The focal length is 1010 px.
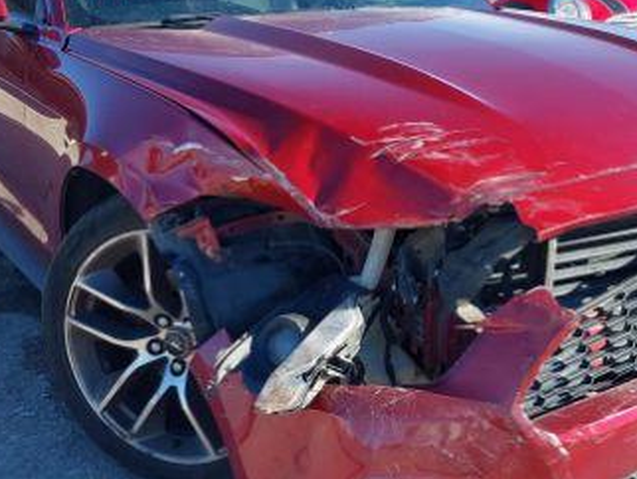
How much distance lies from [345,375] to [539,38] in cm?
143

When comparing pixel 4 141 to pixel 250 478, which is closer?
pixel 250 478

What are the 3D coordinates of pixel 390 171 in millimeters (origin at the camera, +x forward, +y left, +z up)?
(2067, -148, 140)

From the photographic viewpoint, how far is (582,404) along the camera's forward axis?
80.6 inches

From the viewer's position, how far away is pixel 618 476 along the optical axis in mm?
2048

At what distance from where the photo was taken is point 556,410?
79.8 inches

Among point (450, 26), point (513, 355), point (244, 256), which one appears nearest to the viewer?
point (513, 355)

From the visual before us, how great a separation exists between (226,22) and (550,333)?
5.74 ft

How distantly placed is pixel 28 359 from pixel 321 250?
172cm

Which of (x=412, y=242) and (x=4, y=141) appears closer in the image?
(x=412, y=242)

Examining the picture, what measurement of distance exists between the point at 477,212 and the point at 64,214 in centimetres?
154

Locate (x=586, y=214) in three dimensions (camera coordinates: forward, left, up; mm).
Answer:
(2003, -536, 50)

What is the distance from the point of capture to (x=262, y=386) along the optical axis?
2028 millimetres

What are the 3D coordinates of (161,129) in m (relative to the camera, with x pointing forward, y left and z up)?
(2.48, 0.38, 0.27)

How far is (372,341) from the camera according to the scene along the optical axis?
2.21 m

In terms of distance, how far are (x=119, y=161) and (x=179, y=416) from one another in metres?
0.74

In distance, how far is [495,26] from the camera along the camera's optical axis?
126 inches

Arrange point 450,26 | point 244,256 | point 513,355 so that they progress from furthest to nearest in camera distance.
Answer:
point 450,26, point 244,256, point 513,355

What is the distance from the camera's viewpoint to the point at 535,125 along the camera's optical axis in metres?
2.25

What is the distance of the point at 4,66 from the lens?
3.60m

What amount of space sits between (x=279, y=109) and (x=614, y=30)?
4.59 feet

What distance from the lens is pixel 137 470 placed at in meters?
2.77
